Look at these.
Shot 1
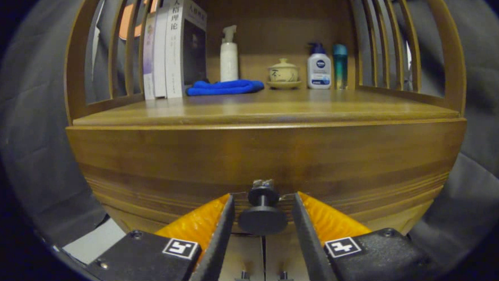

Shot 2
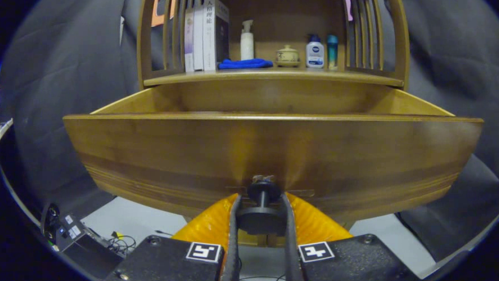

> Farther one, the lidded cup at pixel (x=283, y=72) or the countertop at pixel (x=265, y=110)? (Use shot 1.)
lidded cup
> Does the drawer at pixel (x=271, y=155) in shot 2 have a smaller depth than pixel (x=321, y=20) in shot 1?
yes
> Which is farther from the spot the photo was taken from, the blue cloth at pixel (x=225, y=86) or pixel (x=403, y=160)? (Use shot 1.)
blue cloth at pixel (x=225, y=86)
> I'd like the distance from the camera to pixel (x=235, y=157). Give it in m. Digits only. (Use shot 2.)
0.138
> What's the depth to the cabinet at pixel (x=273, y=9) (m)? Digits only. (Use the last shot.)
0.452
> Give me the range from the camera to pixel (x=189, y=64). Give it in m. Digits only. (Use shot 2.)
0.443
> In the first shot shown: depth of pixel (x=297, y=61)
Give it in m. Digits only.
0.428
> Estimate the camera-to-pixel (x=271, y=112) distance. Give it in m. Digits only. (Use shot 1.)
0.140
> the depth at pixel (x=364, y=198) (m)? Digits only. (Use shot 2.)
0.148
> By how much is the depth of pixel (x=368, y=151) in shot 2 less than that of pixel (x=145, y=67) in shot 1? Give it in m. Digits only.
0.185
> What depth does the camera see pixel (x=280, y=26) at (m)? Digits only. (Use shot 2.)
0.485
